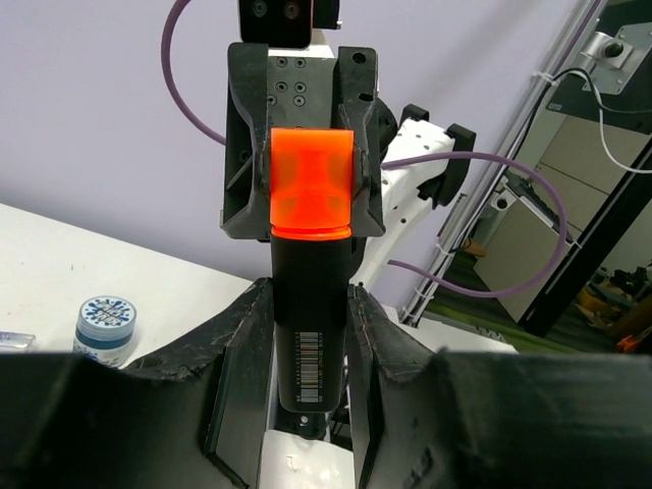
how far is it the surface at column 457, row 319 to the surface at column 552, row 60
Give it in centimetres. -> about 232 centimetres
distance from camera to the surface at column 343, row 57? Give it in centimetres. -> about 21 centimetres
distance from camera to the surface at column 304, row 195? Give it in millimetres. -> about 125 millimetres
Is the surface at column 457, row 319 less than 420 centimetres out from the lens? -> yes
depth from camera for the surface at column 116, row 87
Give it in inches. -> about 27 inches
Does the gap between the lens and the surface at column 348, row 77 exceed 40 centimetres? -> no
